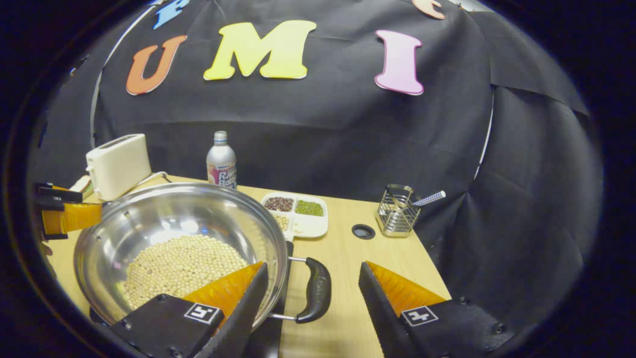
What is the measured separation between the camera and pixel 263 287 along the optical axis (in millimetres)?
116

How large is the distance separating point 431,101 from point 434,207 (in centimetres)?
45.8

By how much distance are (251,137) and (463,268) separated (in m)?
0.983

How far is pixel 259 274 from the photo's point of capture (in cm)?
11.6

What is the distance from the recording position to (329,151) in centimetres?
61.2

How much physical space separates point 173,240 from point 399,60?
0.771 meters

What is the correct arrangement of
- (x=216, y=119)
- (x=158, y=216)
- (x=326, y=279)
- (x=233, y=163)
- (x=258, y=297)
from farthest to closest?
(x=216, y=119)
(x=233, y=163)
(x=158, y=216)
(x=326, y=279)
(x=258, y=297)

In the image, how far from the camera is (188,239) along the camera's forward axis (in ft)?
0.774

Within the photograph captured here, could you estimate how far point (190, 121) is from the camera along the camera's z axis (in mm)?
550

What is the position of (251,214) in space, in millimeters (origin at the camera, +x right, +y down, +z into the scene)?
(-92, 55, 250)

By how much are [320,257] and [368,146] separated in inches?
16.97

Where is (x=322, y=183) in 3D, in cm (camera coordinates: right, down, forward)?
(1.5, 1.7, 66.2)

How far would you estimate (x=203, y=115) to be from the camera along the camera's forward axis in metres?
0.548

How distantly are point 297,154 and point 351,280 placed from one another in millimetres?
465

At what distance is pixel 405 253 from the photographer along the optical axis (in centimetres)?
33.9

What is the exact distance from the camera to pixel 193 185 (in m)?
0.262

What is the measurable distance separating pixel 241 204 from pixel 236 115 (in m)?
0.442

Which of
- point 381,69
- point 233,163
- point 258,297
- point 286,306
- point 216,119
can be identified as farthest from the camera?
point 216,119

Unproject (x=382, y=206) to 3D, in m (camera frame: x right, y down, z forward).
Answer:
(0.153, 0.074, 0.436)

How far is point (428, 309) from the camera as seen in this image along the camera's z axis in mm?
59

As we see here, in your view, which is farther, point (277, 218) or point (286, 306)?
point (277, 218)

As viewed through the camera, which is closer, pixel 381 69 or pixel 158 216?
pixel 158 216

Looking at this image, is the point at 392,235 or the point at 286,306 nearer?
the point at 286,306
